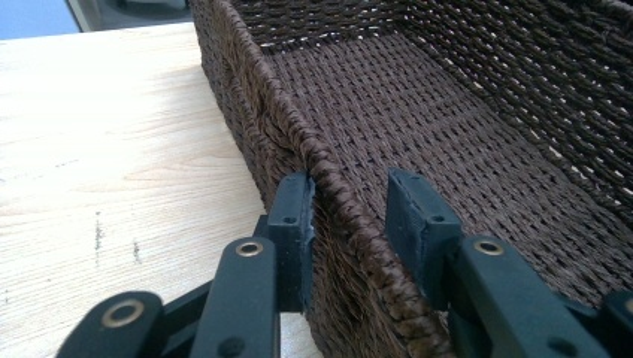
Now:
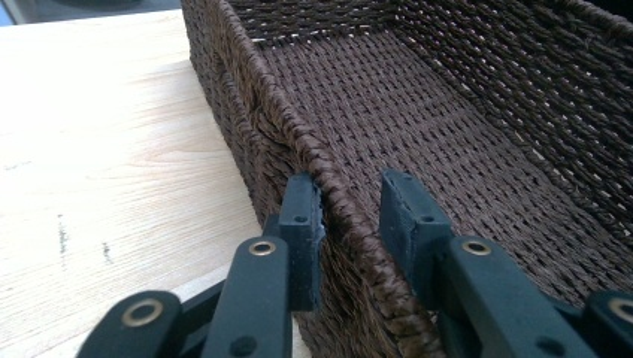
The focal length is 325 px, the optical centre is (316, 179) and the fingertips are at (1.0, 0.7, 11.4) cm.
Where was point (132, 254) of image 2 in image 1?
[159, 255]
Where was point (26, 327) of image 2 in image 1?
[58, 318]
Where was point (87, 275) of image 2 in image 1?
[117, 273]
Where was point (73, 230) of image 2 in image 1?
[109, 228]
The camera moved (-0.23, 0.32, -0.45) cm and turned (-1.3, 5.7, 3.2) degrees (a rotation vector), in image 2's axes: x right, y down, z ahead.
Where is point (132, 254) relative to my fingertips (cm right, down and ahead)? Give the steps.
Match in image 1: (159, 255)
Lens distortion: small
With the camera's turn undone = (159, 255) rotated by (1.3, -5.7, -3.2) degrees = (123, 261)
Disparity in x = 123 − 132 = -9 px, too small to triangulate
Depth by eye ≈ 19.1 cm
Right of the camera ≈ -11.0 cm
Down from the camera ≈ 4.5 cm
Offset = (right, down, depth) − fingertips = (-11.0, 4.5, 19.1) − (1.0, 0.7, 11.4) = (-12.0, 3.8, 7.7) cm
If I closed now, would that point be between the fingertips? no
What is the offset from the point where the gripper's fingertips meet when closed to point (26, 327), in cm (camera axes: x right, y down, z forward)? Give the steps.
Match in image 1: (58, 318)
Lens distortion: small, but there's too little parallax to triangulate reliably
Depth by eye ≈ 16.0 cm
Right of the camera ≈ -14.4 cm
Down from the camera ≈ 7.4 cm
Offset = (right, down, depth) − fingertips = (-14.4, 7.4, 16.0) − (1.0, 0.7, 11.4) = (-15.4, 6.7, 4.6) cm
If I closed now, would that point be between the fingertips? no
